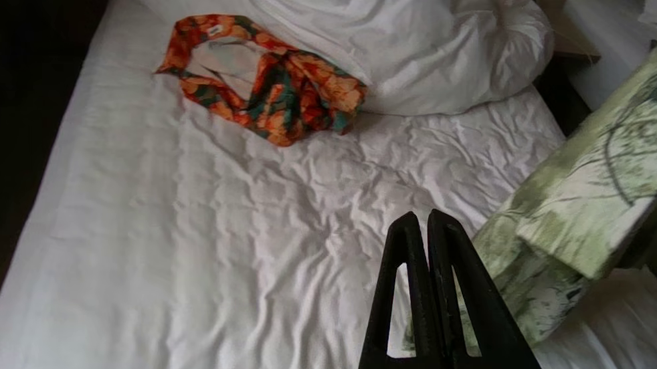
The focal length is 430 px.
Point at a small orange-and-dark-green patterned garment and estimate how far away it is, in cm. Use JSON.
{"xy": [261, 75], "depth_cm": 85.9}
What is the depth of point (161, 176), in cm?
78.6
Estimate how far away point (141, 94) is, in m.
0.90
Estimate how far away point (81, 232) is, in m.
0.68
